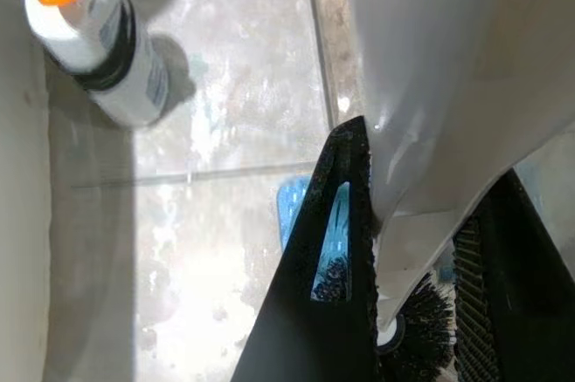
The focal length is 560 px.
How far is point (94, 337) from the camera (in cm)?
57.4
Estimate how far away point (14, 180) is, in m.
0.524
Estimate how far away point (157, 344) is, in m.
0.581
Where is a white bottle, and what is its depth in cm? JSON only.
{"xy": [86, 24], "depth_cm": 41.1}
